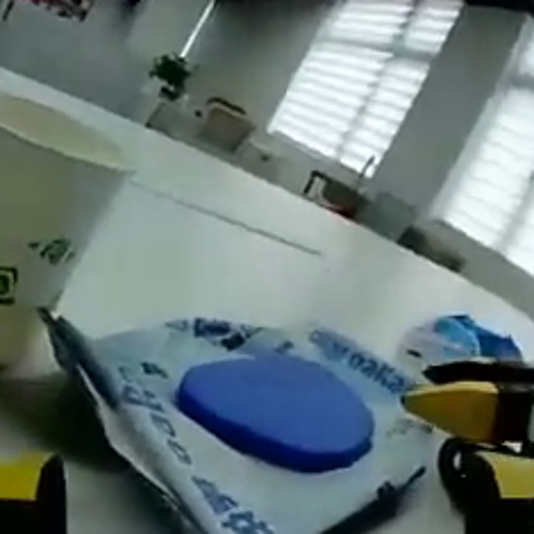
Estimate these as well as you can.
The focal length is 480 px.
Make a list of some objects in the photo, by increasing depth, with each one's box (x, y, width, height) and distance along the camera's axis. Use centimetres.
- blue round lid: [177, 357, 198, 116], 19.3 cm
- blue plastic wrapper: [398, 314, 125, 61], 38.0 cm
- green potted plant: [150, 55, 43, 45], 359.9 cm

